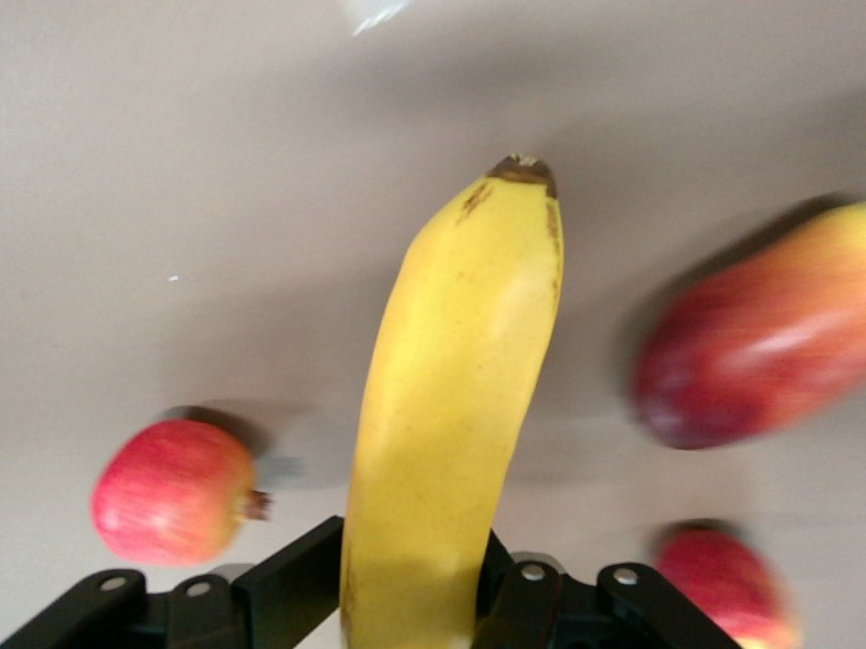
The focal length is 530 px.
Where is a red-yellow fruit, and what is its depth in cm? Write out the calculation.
Position in the image: (173, 490)
Edges: (137, 433), (225, 547)
Span in pixels = sqrt((225 - 137)**2 + (547 - 433)**2) = 144 px
Physical span ~ 7.6 cm
Distance from the camera = focal length * physical span / span in pixels = 530 * 7.6 / 144 = 28.0 cm
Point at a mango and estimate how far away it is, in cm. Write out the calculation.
Position in the image: (757, 345)
Edges: (727, 267), (810, 413)
Span in pixels = sqrt((810 - 727)**2 + (413 - 267)**2) = 168 px
Physical span ~ 6.2 cm
Distance from the camera = focal length * physical span / span in pixels = 530 * 6.2 / 168 = 19.6 cm
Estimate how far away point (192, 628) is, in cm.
9.3
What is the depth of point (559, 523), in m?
0.325
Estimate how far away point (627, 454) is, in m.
0.288
